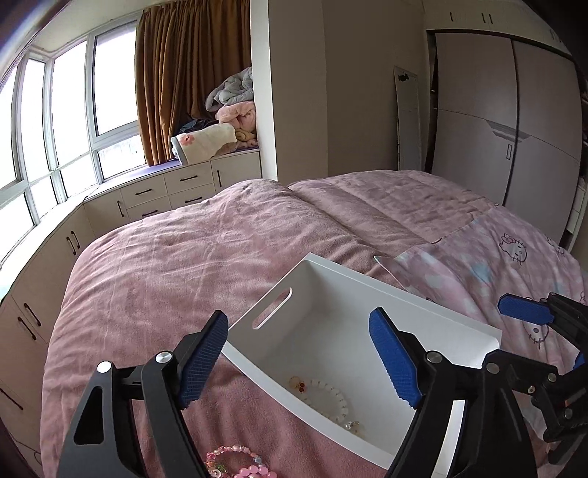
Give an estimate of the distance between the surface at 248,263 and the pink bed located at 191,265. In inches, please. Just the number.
5.5
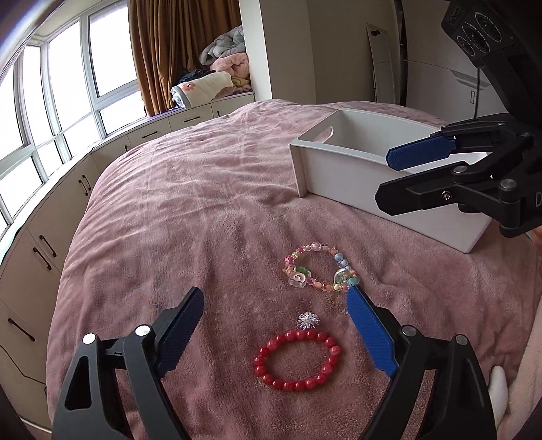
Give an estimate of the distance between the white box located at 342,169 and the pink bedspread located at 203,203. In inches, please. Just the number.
8.7
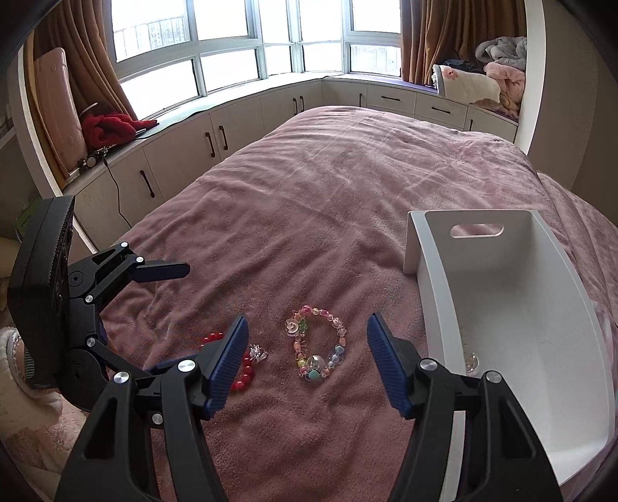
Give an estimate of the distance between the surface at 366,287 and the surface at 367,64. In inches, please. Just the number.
93.1
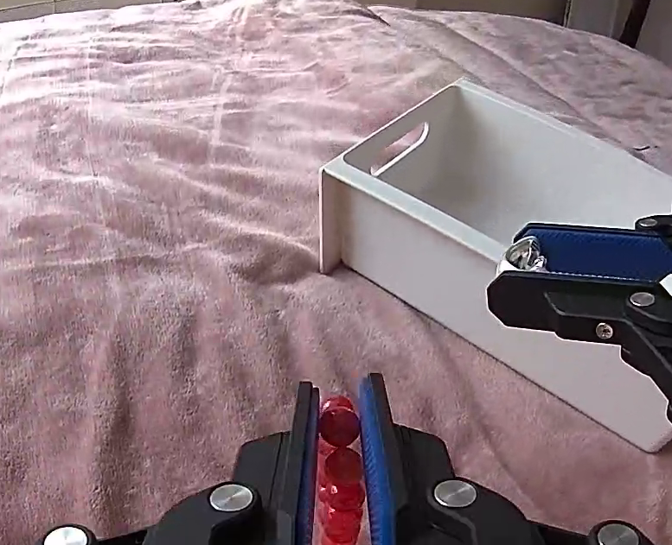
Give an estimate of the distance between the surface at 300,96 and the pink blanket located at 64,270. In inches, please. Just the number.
13.5
